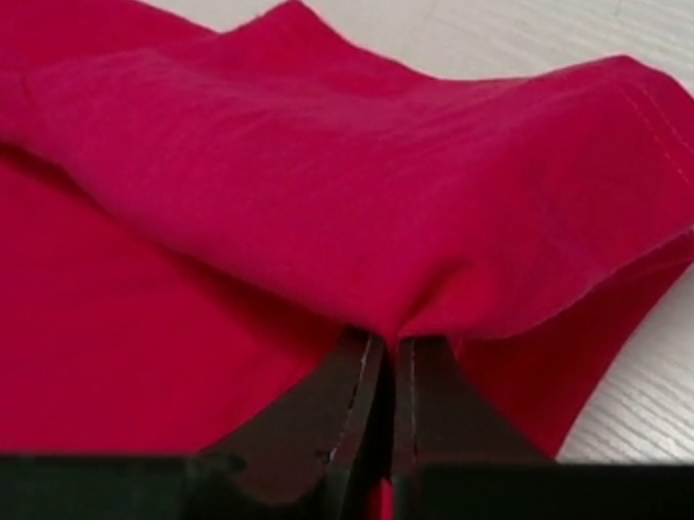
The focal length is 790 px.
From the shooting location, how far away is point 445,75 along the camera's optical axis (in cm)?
26.4

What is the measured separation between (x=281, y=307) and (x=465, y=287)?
0.385 ft

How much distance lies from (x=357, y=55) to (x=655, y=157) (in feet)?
0.421

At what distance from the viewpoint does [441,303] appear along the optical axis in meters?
0.139

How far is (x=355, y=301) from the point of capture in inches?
5.89

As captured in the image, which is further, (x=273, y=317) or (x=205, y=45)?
(x=205, y=45)

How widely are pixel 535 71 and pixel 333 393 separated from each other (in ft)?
0.608

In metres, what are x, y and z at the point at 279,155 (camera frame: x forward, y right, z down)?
(0.204, -0.017, -0.027)

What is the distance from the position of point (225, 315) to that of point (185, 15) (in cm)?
12.8

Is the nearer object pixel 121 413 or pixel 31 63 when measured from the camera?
pixel 121 413

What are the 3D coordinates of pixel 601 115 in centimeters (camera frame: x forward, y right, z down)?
(16.9, 5.7, -3.2)

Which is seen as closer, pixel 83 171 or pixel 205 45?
pixel 83 171

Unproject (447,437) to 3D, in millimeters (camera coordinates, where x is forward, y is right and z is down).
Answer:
(84, 11, 19)

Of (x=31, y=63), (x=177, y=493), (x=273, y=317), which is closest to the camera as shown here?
(x=177, y=493)

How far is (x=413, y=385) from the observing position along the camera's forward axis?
0.100 m

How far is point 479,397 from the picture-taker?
0.097 meters

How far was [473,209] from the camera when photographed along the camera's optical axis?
0.489 ft

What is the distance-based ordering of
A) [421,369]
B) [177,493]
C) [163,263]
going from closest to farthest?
1. [177,493]
2. [421,369]
3. [163,263]

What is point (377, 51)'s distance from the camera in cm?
27.6

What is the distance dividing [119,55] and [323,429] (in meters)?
0.223

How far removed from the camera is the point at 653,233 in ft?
0.580

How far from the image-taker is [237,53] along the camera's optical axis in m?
0.276

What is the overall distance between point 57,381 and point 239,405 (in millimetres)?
67
